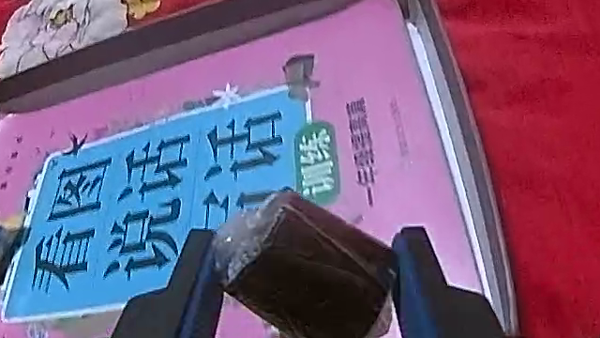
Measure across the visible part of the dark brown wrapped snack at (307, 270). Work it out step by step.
Real size ≈ 2.6 cm
Edges: (276, 328), (337, 216)
Size in pixels = √((337 − 276)² + (328 − 216)²) = 128 px
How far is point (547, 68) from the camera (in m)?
0.245
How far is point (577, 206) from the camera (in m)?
0.193
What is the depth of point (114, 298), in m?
0.234
